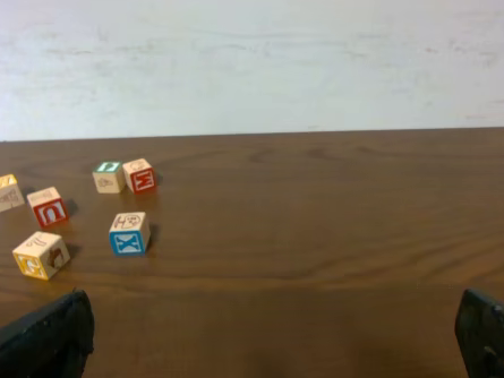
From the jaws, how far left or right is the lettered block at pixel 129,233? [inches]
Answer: Around 5.3in left.
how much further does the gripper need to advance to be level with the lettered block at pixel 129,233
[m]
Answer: The lettered block at pixel 129,233: 0.228m.
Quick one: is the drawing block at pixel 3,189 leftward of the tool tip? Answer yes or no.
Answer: yes
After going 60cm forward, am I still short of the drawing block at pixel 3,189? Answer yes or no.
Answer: no
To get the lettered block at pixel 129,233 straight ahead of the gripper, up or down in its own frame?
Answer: You'd move down.
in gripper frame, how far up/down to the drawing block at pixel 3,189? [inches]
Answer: Move 4.1in down.
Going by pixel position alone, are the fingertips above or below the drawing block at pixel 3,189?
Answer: The fingertips appear below the drawing block at pixel 3,189 in the frame.
